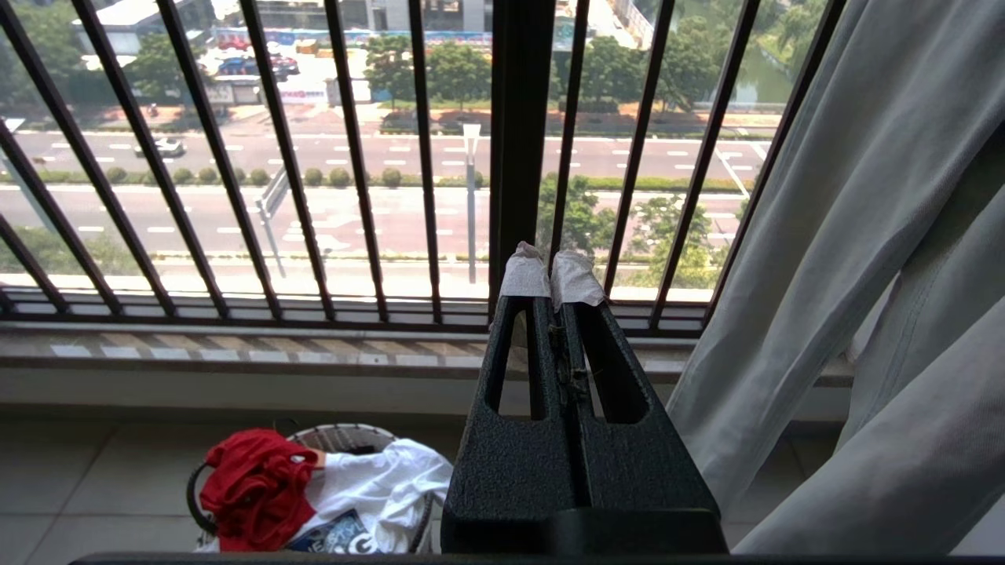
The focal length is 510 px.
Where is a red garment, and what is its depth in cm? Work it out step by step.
Location: (253, 499)
Edge pixels: (204, 488), (303, 493)
Apparent size = sqrt((303 - 204)**2 + (493 - 488)**2) = 99 px
True size ~ 15.5 cm
Distance from the camera = focal length * true size / apparent size = 510 * 15.5 / 99 = 79.8 cm
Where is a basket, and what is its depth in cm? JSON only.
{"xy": [336, 438], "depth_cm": 99.4}
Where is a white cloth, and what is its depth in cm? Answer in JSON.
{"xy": [367, 489], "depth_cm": 87.7}
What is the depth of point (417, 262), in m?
1.17
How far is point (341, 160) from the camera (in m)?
0.98
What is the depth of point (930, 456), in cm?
34.8
